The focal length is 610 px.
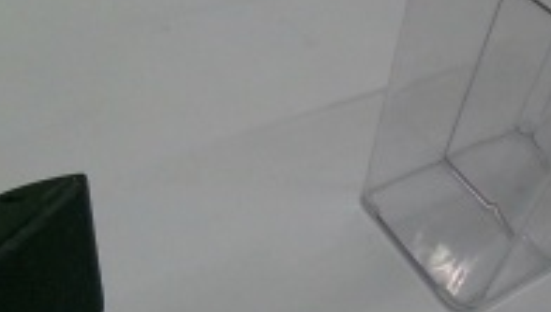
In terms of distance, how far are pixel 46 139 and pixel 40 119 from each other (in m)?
0.011

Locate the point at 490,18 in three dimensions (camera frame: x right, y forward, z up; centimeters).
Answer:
(5.0, 13.7, 3.2)

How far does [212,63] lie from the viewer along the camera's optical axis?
0.269 meters

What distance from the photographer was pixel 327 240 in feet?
0.673

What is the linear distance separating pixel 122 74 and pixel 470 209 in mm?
155

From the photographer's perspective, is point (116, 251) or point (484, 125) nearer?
point (484, 125)

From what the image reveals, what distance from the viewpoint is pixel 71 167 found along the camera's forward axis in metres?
0.221

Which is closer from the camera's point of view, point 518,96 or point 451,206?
point 518,96

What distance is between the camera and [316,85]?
26.3 cm

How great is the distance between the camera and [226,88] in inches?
10.13

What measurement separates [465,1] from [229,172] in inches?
4.34

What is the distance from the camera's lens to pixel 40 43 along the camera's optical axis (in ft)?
0.881

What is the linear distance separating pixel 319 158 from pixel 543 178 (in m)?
0.103

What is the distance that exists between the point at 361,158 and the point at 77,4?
0.494 ft

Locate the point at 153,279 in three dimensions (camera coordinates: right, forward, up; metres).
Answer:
(-0.037, 0.190, -0.038)

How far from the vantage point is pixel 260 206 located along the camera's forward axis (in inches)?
8.42

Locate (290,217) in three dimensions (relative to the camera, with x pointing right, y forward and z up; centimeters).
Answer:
(0.6, 21.1, -2.1)

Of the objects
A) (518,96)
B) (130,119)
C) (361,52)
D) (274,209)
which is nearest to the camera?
(518,96)

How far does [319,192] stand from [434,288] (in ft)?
0.178

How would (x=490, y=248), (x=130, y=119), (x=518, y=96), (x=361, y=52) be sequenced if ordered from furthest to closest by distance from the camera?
1. (x=361, y=52)
2. (x=130, y=119)
3. (x=490, y=248)
4. (x=518, y=96)

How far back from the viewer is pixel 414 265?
7.72 inches

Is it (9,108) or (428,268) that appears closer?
(428,268)

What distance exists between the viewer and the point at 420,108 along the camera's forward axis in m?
0.172
